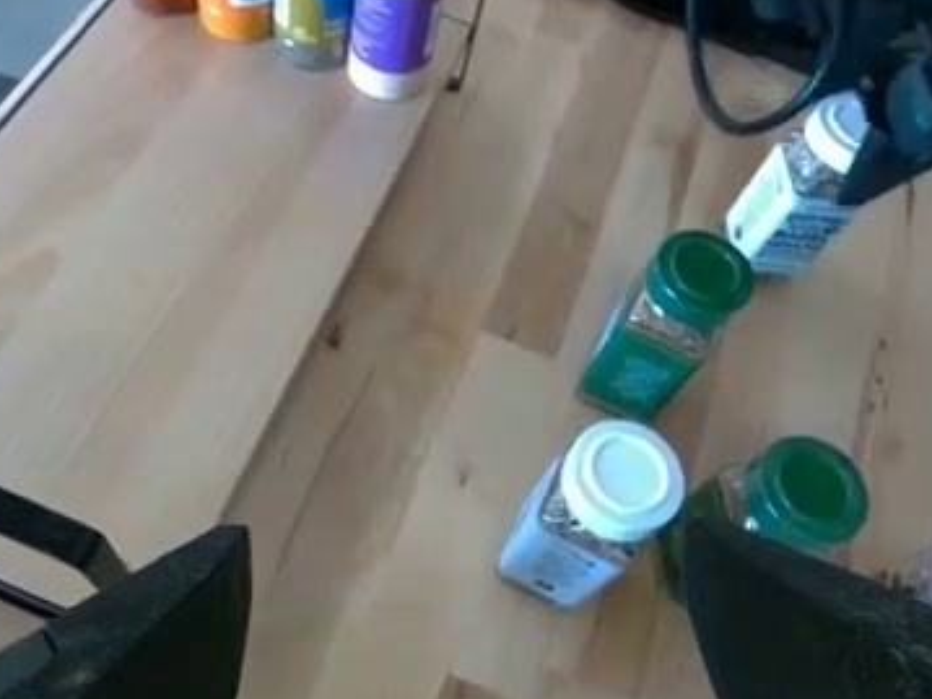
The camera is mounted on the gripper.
Q1. To drag the wooden board located at [73, 339] away from the centre of the photo, which way should it be pulled, right or left?
A1. left

Q2. Which half of a mirrored copy of this photo contains the part of the wooden board located at [73, 339], right or left?
A2. right

Q3. Does dragging the dark-lidded jar located at [663, 336] leftward take it away from the middle of the image?
A3. no

